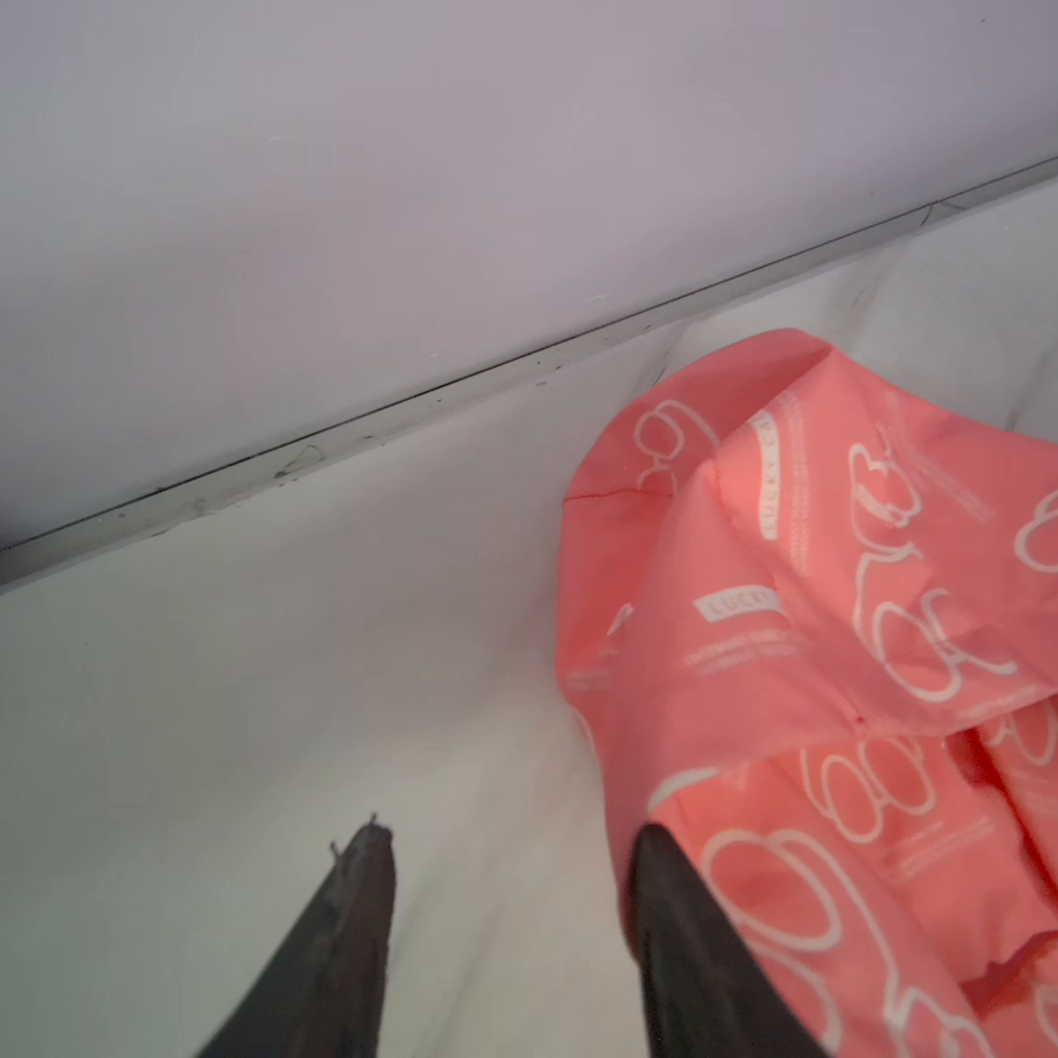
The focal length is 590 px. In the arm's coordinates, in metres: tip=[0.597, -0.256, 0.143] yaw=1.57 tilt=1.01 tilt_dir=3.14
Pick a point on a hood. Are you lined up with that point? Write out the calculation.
Hood: pixel (878, 567)
Going straight down, the gripper lands at: (526, 880)
Error right in the image ≈ 0.106 m
Error up in the image ≈ 0.074 m
Image right, in the arm's axes = (cos(yaw), sin(yaw)) = (cos(1.57), sin(1.57)) = (0.001, 1.000)
Image up, in the arm's axes = (-sin(yaw), cos(yaw)) = (-1.000, 0.001)
Move = error right * image right + error up * image up = 0.106 * (0.001, 1.000) + 0.074 * (-1.000, 0.001) = (-0.074, 0.106) m
New position = tip + move = (0.597, -0.256) + (-0.074, 0.106) = (0.523, -0.150) m
Distance to move = sqrt((-0.074)^2 + 0.106^2) = 0.129 m
Lined up (within 0.02 m)? 0.129 >= 0.02, so no
